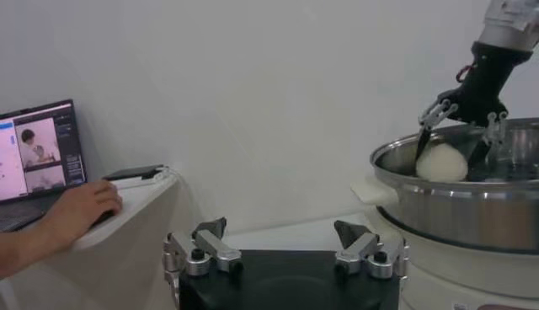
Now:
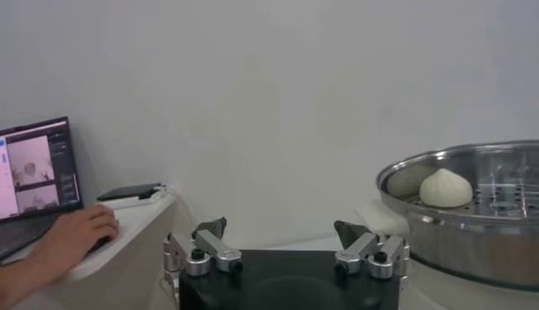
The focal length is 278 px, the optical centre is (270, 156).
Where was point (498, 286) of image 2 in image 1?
[482, 250]
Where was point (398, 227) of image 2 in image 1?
[388, 198]
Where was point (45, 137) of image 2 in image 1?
[51, 119]
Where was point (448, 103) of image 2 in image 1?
[448, 84]
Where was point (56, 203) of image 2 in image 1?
[63, 183]
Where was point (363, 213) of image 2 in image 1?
[356, 188]
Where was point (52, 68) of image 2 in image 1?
[56, 51]
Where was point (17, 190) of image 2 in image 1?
[25, 171]
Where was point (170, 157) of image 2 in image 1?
[172, 138]
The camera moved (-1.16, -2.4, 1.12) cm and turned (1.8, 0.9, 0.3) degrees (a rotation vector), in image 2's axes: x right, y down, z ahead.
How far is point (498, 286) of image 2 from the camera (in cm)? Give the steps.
Match in image 1: (482, 250)
Lens distortion: small
Without the rotation = (482, 250) rotated by (-1.8, -0.9, -0.3) degrees = (478, 258)
Disparity in y = 258 - 286 = -28 px
Pixels from centre = 258 - 156 = 102 px
Depth = (focal length × move down - pixels from centre × move ahead) / disparity = (278 × (-2.4) - 102 × 1.12) / (-28) = (-667.2 - 114.24) / (-28) = -781.44 / (-28) = 27.9 cm
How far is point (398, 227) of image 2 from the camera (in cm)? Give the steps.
Match in image 1: (388, 198)
Lens distortion: small
Without the rotation = (388, 198) rotated by (-1.8, -0.9, -0.3) degrees = (384, 206)
Disparity in y = 206 - 227 = -21 px
Pixels from centre = 206 - 156 = 50 px
Depth = (focal length × move down - pixels from centre × move ahead) / disparity = (278 × (-2.4) - 50 × 1.12) / (-21) = (-667.2 - 56) / (-21) = -723.2 / (-21) = 34.4 cm
